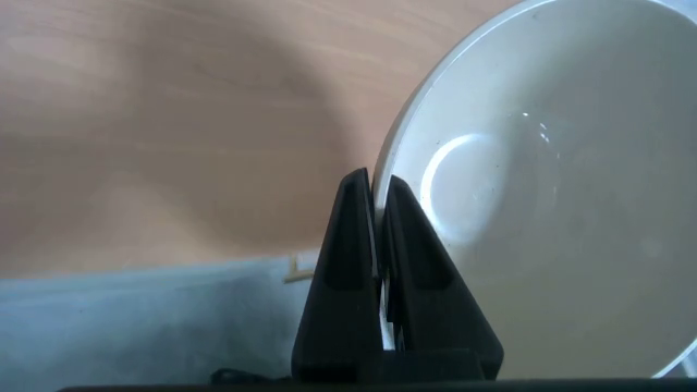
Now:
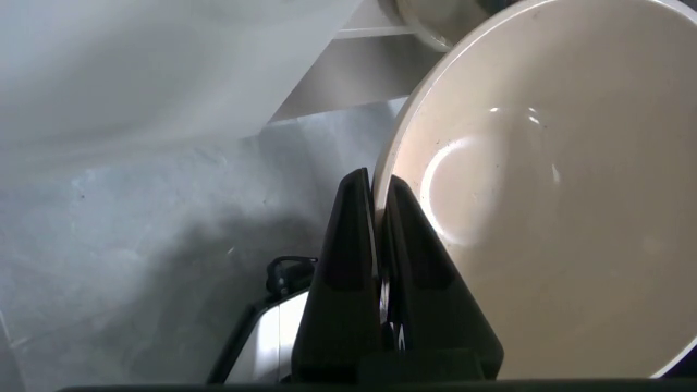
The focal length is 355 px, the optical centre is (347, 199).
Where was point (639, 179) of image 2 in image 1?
out of view
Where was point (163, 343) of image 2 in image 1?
out of view
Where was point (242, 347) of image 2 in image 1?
out of view
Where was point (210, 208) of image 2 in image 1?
[177, 327]
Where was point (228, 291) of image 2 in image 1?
out of view
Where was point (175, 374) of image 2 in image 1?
out of view
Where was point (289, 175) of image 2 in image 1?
[247, 307]
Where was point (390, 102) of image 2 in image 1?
hidden
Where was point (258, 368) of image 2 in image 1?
out of view
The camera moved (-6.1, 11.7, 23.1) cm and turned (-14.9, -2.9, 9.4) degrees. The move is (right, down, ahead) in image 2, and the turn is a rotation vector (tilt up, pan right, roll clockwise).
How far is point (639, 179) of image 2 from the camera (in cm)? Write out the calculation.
In image 1: out of view, so can't triangulate
Estimated depth ≈ 14.2 cm
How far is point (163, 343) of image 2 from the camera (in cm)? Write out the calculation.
In image 1: out of view, so can't triangulate
Estimated depth ≈ 62.8 cm
